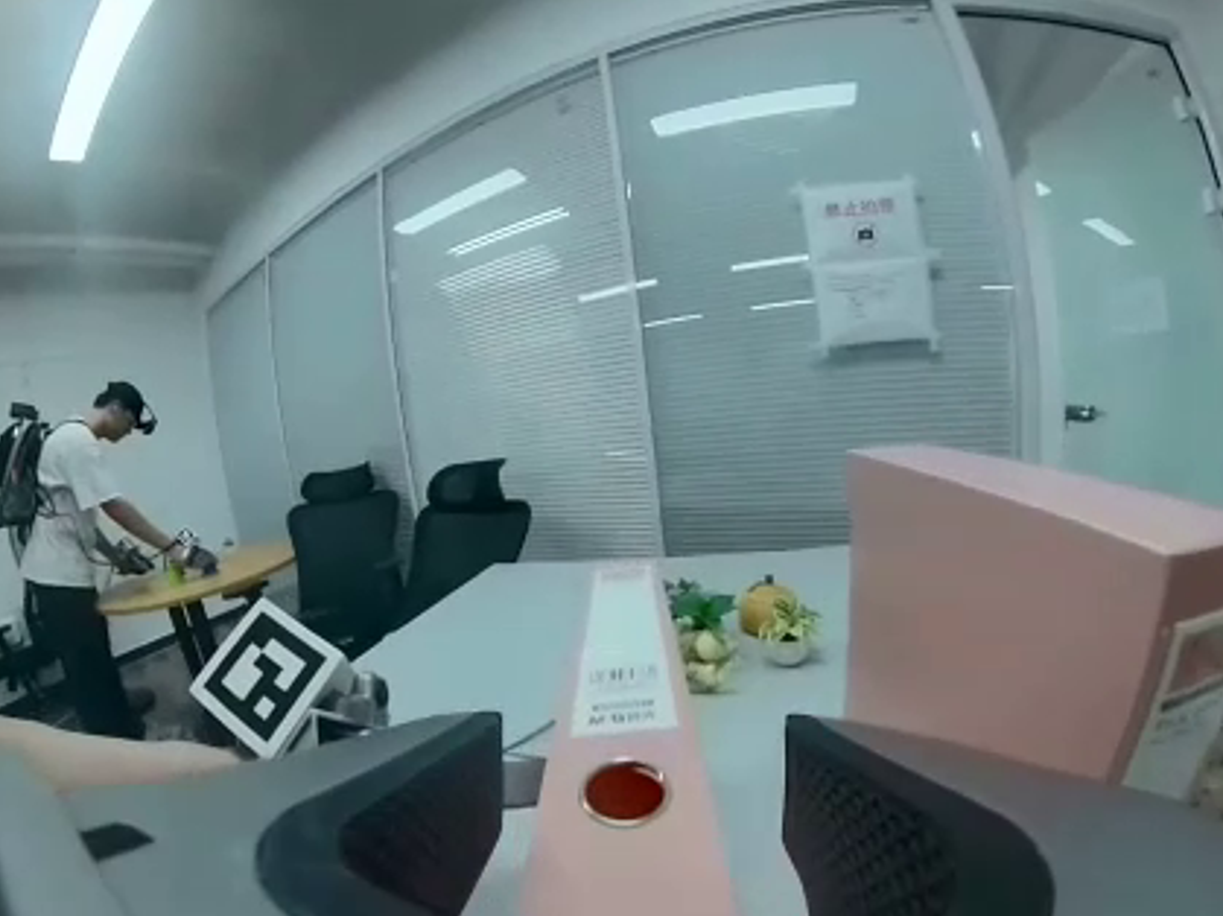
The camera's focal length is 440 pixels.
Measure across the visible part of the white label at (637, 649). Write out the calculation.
True span ≈ 4.5 cm
Edges: (582, 653), (670, 647)
Span in the image = √((670 − 582)² + (653 − 647)²) = 88 px
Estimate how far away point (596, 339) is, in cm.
137.7
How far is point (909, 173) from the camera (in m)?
0.940
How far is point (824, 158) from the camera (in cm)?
101.4
